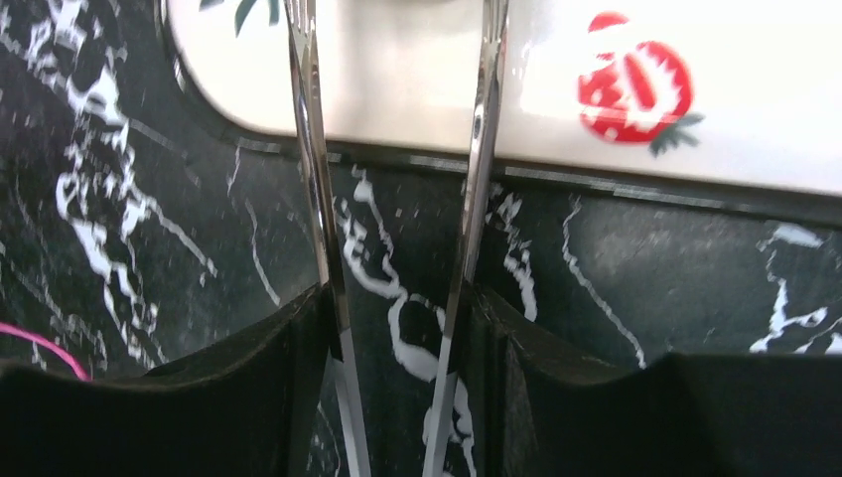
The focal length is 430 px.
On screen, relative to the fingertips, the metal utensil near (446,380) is lower.
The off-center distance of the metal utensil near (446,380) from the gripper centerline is 17 millimeters to the right.
